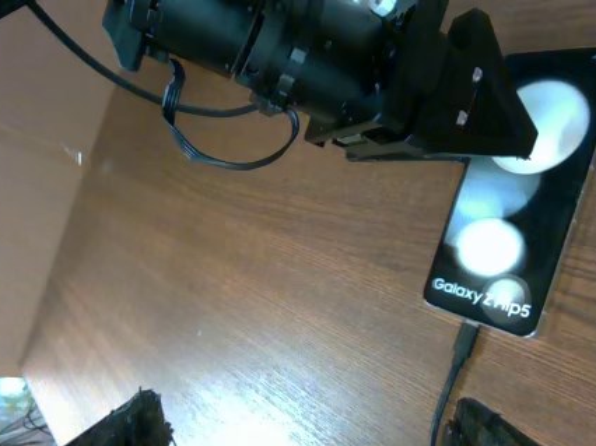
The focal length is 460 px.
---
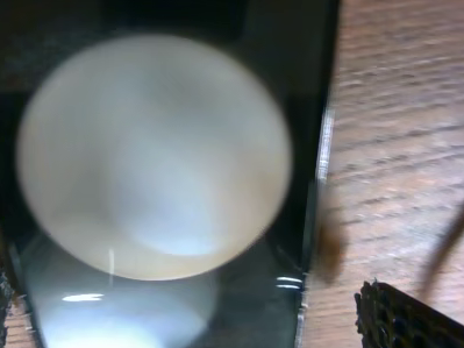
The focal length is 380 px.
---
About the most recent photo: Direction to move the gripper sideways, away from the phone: right.
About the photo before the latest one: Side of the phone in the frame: right.
